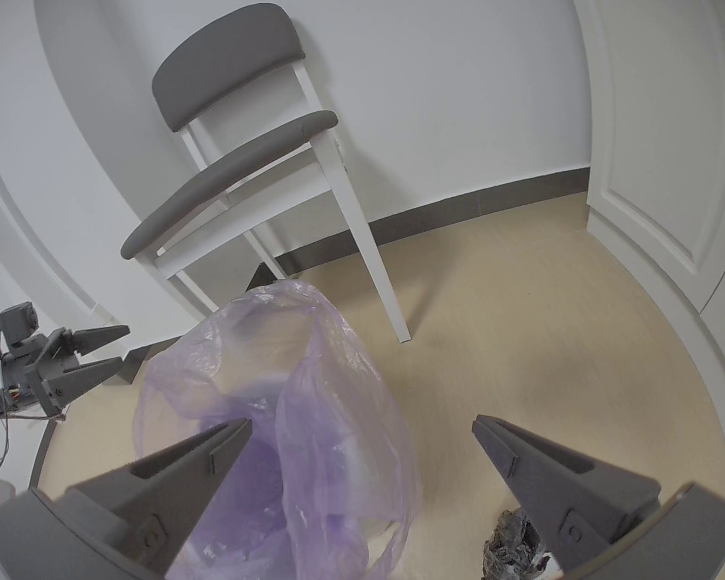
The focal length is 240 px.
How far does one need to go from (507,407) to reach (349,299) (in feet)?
1.540

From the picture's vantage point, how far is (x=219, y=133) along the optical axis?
550 mm

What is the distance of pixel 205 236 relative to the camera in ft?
0.989

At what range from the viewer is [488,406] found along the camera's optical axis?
349 millimetres

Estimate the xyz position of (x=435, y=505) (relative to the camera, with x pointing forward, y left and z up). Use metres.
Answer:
(0.268, -0.112, -0.320)

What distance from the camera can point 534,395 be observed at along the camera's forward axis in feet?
1.073

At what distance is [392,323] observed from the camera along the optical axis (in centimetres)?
46.3

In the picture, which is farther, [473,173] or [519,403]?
[473,173]

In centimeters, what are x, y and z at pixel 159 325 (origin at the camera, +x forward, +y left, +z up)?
(68.1, 72.6, -11.9)

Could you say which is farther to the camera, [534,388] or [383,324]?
[383,324]

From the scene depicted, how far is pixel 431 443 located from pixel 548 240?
0.598 metres

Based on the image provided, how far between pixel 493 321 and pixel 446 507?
35.7 cm

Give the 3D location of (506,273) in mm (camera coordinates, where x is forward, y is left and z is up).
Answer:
(532, -352, 43)

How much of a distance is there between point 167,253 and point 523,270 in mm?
732

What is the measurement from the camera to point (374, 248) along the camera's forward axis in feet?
1.166

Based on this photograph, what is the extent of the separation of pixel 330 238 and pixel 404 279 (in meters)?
0.302

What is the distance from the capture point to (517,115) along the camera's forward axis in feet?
1.695

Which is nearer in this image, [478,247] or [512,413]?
[512,413]

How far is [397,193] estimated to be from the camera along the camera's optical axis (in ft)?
2.297

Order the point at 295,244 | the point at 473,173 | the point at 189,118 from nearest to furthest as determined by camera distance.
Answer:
1. the point at 189,118
2. the point at 473,173
3. the point at 295,244

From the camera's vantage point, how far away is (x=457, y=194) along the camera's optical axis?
0.694 meters

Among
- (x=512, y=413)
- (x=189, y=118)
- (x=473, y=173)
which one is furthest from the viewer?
(x=473, y=173)

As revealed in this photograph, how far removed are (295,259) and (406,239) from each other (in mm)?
397
